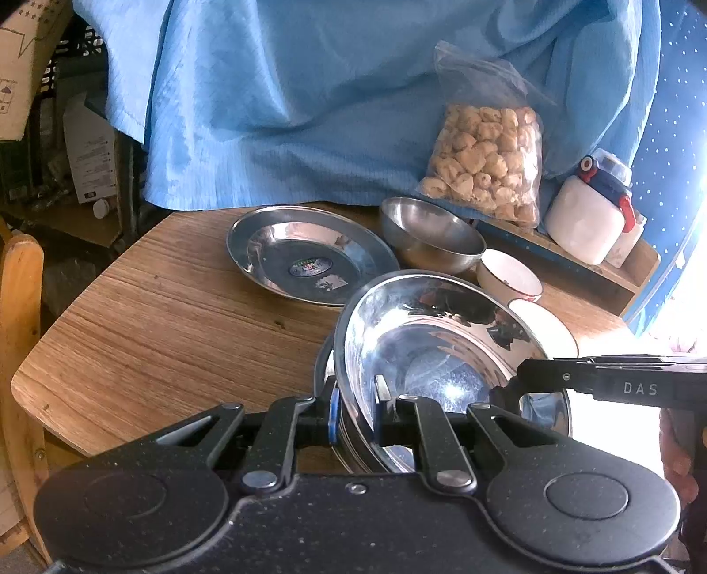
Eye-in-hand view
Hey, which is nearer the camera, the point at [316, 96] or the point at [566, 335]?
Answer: the point at [566, 335]
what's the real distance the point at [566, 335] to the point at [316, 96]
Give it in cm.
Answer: 39.2 centimetres
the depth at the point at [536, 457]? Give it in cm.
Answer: 6.1 centimetres
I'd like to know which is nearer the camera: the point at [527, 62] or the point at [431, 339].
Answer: the point at [431, 339]
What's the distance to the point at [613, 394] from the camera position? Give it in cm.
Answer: 13.7 centimetres
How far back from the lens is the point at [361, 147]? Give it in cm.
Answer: 40.9 centimetres
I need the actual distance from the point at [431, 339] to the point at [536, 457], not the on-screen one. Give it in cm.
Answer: 13.9 centimetres
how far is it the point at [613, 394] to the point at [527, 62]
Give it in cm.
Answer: 46.0 centimetres
